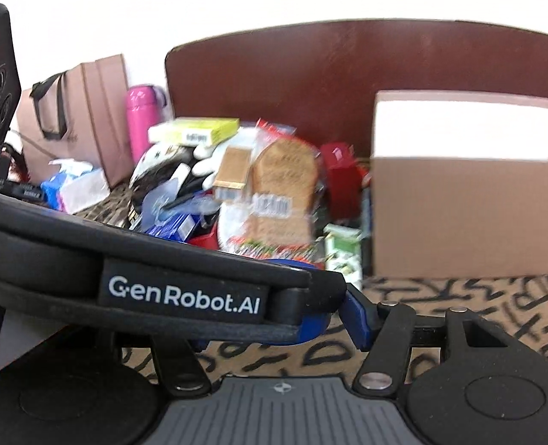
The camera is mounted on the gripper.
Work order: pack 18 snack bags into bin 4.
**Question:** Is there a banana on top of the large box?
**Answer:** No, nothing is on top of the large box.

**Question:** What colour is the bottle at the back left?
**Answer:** Pink

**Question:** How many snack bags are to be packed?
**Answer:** 18 snack bags

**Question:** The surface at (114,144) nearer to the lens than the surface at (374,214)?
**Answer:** No

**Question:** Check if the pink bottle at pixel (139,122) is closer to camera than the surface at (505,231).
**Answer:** No

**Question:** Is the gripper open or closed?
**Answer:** It's hard to tell from this view

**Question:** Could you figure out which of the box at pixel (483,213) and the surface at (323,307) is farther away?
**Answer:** The box at pixel (483,213)

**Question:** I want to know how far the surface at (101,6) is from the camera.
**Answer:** About 49.3 cm

